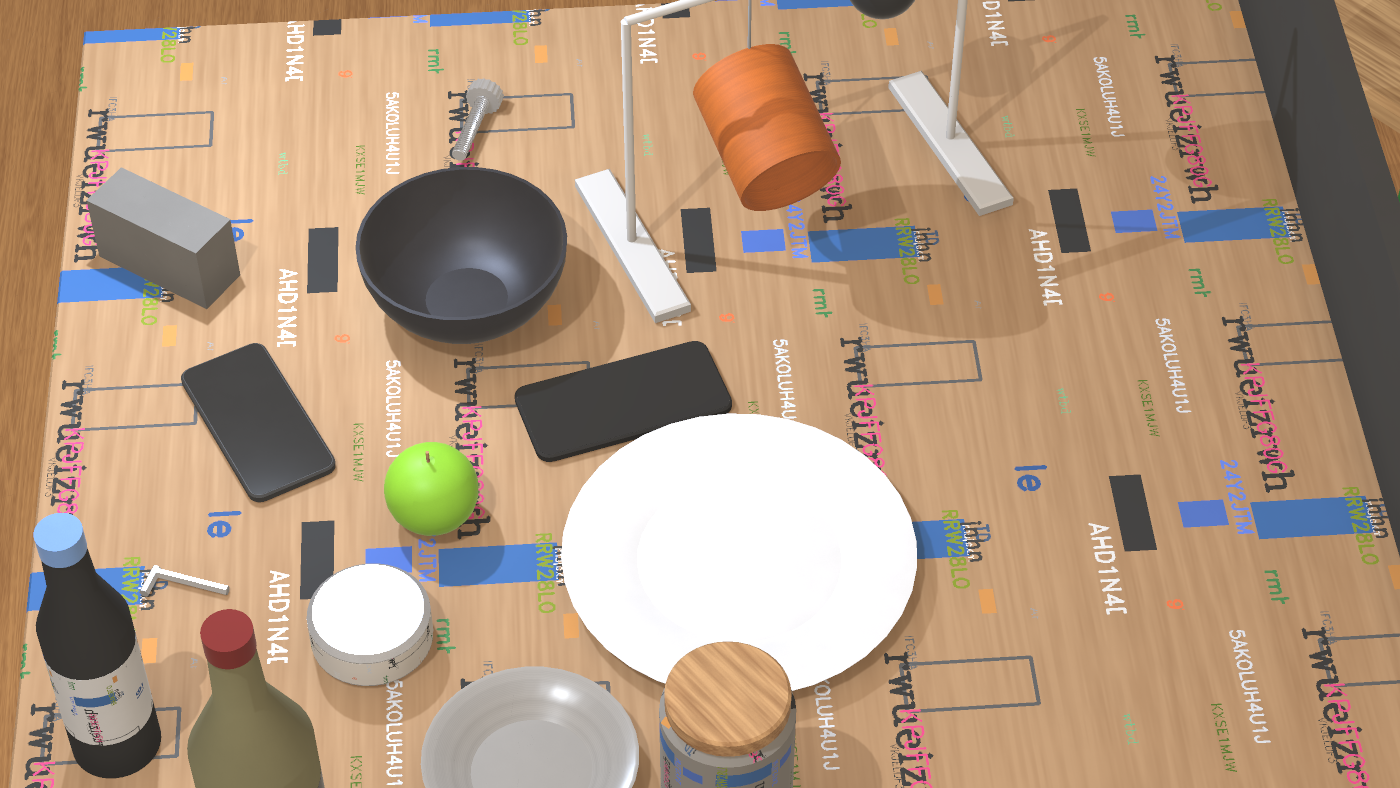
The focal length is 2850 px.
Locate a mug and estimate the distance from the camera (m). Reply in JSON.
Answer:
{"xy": [766, 127], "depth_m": 2.095}

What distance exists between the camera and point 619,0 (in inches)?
135.08

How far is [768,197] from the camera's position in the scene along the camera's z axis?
7.073 feet

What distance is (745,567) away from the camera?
202.1 centimetres

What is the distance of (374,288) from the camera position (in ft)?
6.92

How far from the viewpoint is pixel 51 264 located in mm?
3150

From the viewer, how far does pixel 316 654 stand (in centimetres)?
196.0

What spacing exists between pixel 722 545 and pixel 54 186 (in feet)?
4.75

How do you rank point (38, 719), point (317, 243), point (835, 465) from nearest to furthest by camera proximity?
point (38, 719), point (835, 465), point (317, 243)

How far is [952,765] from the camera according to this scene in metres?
1.92

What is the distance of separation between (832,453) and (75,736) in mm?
574

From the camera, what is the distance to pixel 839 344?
7.098 ft

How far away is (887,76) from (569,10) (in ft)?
0.91

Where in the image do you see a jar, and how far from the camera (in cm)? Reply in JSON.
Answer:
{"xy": [727, 720], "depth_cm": 176.8}

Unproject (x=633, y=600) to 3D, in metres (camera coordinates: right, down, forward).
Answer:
(-0.047, 0.145, 1.998)

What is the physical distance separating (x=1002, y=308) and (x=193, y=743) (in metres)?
0.78

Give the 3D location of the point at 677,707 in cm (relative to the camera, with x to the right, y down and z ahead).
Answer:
(-1.4, 19.5, 177.4)

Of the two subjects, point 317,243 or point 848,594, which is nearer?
point 848,594
